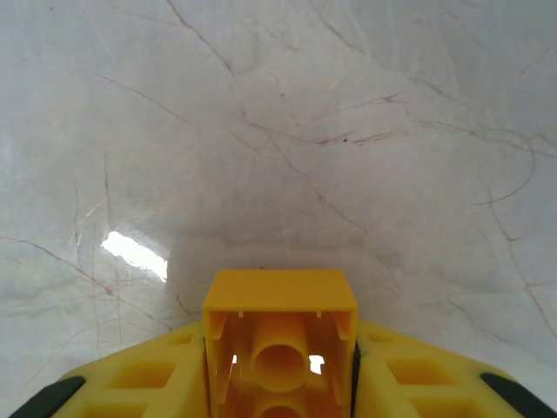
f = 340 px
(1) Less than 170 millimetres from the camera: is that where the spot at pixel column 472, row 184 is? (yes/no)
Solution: yes
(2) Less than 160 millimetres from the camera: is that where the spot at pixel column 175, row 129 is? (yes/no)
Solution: yes
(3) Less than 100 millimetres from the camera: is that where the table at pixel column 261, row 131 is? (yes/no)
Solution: yes
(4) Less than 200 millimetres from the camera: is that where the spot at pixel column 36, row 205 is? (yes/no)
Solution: yes
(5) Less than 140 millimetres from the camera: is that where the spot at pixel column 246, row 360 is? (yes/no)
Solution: yes
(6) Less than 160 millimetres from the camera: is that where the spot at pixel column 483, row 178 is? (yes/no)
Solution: yes
